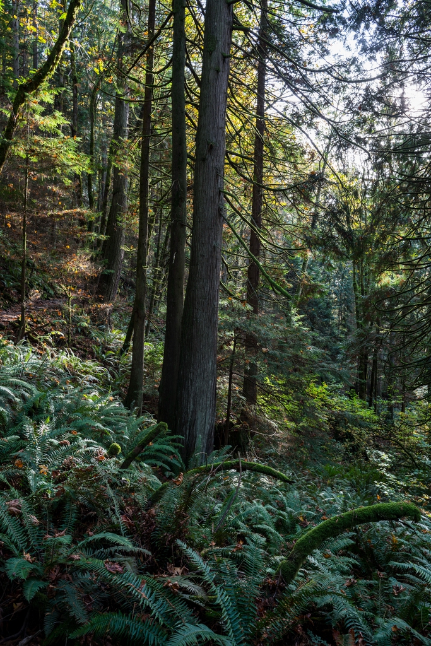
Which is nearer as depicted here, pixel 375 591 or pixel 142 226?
pixel 375 591

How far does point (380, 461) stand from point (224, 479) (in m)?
7.86

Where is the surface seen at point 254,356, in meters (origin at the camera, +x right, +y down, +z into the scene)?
(0.80, 0.69, 7.90)

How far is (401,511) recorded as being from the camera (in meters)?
2.56

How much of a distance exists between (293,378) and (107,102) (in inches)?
841

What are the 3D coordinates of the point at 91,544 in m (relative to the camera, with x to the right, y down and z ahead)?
(-0.81, 1.46, 2.54)

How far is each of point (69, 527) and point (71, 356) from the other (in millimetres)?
5866

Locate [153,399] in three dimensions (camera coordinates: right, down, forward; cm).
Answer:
(-144, 179, 901)

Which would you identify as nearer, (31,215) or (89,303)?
(31,215)

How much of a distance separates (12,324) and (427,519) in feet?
25.8

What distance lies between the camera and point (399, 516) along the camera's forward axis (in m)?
2.54

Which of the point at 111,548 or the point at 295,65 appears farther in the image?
the point at 295,65

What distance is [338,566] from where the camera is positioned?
284cm

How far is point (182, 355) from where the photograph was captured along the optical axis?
18.3ft

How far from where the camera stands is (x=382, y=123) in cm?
754

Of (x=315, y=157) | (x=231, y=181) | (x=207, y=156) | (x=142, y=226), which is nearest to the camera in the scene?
(x=207, y=156)

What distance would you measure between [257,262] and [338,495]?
3.51 meters

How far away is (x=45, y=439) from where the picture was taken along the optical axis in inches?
135

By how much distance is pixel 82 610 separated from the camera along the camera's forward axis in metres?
1.96

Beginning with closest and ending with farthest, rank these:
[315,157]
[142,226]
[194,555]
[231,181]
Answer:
[194,555] → [142,226] → [315,157] → [231,181]

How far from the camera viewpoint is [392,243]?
784 centimetres

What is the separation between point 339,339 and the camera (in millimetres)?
31141

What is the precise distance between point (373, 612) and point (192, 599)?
3.96ft
